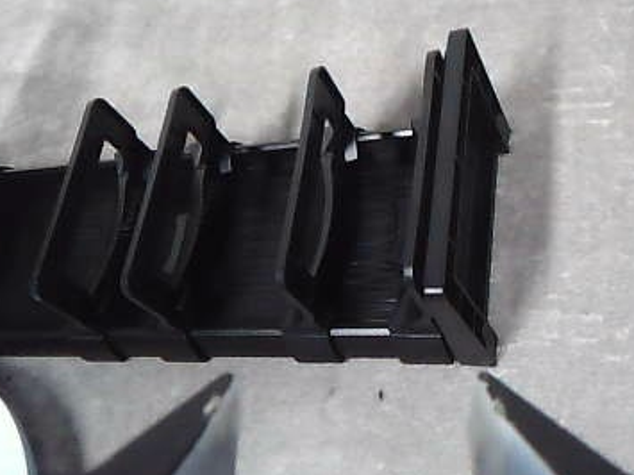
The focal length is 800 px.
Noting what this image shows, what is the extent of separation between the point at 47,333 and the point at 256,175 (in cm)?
13.3

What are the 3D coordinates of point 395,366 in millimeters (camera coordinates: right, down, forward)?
(35, 58, 357)

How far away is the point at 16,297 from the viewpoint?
45.4 cm

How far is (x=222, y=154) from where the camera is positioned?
41.9 centimetres

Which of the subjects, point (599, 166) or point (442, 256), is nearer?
point (442, 256)

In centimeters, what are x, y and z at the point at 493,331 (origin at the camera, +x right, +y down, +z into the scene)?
(7.5, 4.0, 33.6)

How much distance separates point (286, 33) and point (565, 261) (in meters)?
0.224

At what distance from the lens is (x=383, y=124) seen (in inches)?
16.47

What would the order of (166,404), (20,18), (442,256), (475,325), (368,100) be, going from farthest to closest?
(20,18) → (368,100) → (166,404) → (475,325) → (442,256)

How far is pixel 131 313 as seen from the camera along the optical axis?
0.401m

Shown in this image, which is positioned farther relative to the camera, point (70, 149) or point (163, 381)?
point (70, 149)

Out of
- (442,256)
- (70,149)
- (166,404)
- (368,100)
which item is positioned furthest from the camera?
(70,149)

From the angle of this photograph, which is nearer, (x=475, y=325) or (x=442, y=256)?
(x=442, y=256)

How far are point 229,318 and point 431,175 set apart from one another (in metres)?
0.132

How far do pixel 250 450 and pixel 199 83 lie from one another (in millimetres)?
228

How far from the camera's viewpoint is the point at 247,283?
391 mm

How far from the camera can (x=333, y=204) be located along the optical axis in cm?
37.9

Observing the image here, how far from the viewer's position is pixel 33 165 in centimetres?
51.9

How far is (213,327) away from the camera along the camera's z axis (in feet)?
1.254

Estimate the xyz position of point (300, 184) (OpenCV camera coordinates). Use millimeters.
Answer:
(-6, -21, 325)

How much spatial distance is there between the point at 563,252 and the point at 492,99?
7.5 centimetres

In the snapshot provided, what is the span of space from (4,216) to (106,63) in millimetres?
122

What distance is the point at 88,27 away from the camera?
0.557 m
